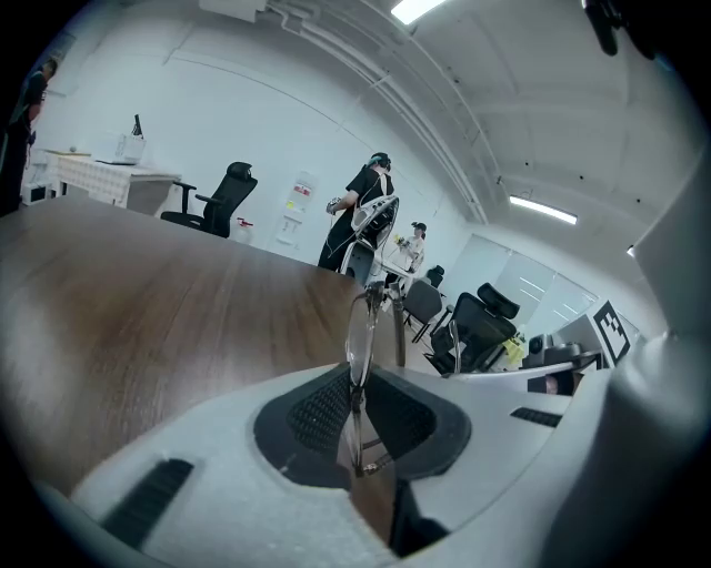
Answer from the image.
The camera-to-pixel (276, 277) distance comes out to 0.41 metres.
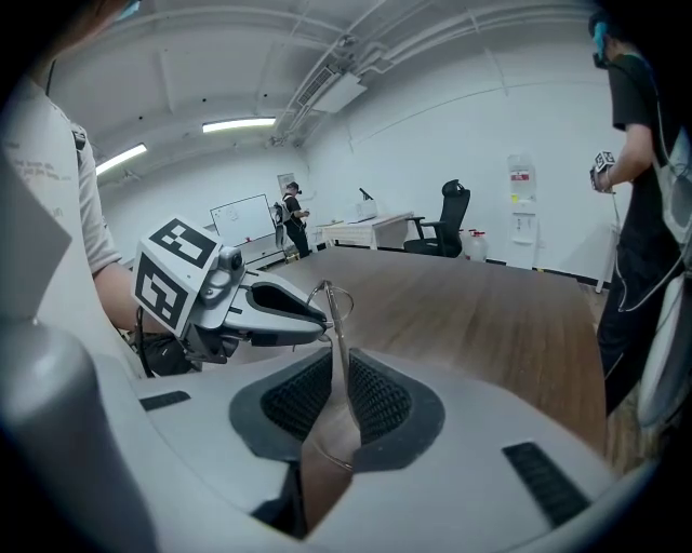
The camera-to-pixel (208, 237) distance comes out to 0.14 metres.
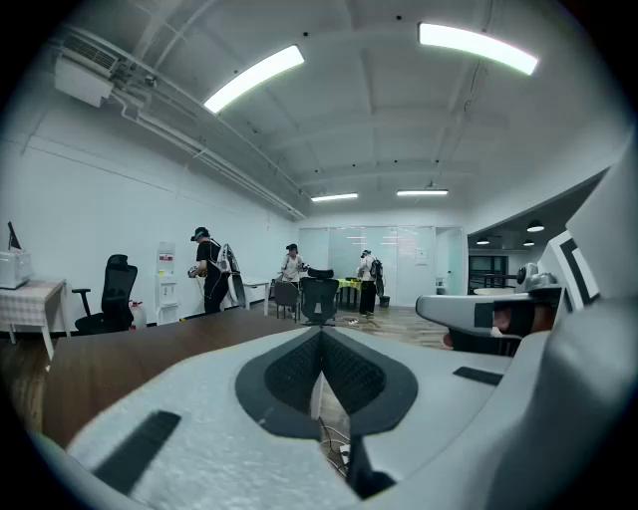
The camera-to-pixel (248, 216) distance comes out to 3.42 metres.
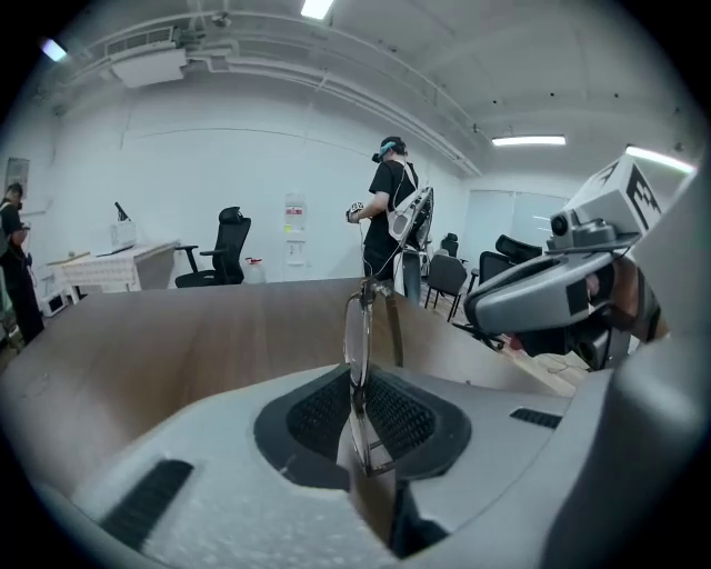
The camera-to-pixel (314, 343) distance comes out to 0.30 metres.
